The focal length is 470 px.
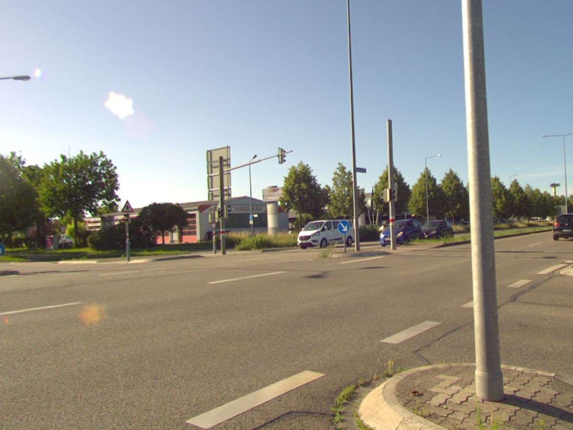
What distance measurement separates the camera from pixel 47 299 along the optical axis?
1078 cm

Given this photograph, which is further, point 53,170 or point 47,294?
point 53,170

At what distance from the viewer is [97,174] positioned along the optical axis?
5344 centimetres

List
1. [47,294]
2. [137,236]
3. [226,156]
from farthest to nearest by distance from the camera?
[137,236], [226,156], [47,294]

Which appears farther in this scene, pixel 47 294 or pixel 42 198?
pixel 42 198

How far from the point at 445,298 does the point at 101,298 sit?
726 cm

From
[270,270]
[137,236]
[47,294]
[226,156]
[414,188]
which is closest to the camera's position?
[47,294]

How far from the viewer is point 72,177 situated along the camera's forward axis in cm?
5599

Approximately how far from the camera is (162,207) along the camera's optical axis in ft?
164

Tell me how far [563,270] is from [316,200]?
119 feet

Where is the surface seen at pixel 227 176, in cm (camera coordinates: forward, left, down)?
(3116, 380, -240)

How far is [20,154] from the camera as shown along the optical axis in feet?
242

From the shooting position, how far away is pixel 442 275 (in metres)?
12.8

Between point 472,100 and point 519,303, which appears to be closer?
point 472,100

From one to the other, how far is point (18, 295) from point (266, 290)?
19.4ft

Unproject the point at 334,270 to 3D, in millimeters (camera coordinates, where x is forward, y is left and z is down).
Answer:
(15107, -1552, 1745)

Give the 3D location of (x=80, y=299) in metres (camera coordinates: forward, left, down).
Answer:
(10.70, 4.47, 1.79)

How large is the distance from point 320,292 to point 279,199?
42.7 meters

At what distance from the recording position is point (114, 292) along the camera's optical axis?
11.6 metres

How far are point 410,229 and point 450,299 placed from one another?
65.1 feet

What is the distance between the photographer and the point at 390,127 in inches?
906

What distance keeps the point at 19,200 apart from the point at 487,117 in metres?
51.0

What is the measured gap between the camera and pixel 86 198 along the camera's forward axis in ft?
167
